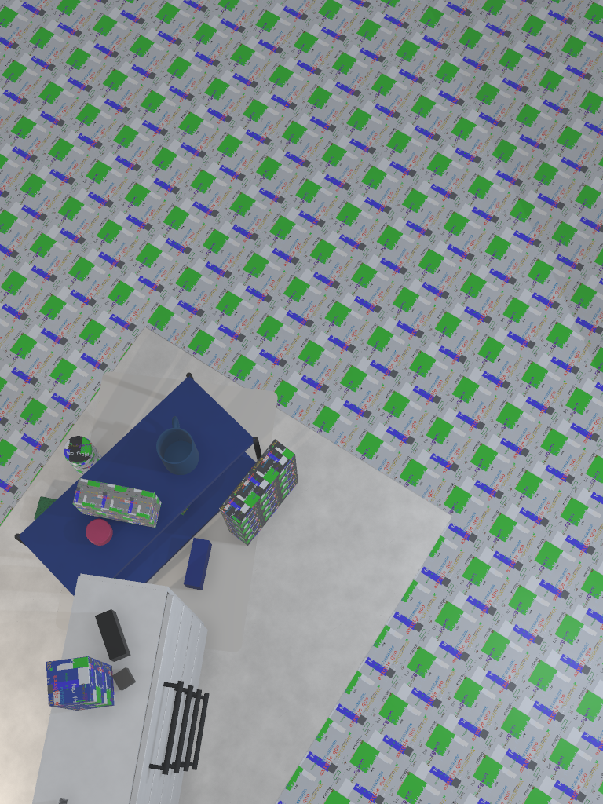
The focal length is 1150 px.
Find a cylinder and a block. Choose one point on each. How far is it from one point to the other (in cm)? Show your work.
Cylinder: pixel (99, 531), depth ≈ 242.7 cm
Block: pixel (198, 564), depth ≈ 265.7 cm
Offset across the image ≈ 21.3 cm
Depth offset = 265.7 - 242.7 = 23.0 cm
Straight-line distance = √(offset across the image² + depth offset²) = √(21.3² + 23.0²) = 31.3 cm
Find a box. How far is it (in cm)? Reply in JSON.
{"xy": [261, 492], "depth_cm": 247.8}
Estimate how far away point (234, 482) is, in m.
2.754
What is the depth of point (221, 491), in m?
2.748
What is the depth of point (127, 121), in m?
3.962
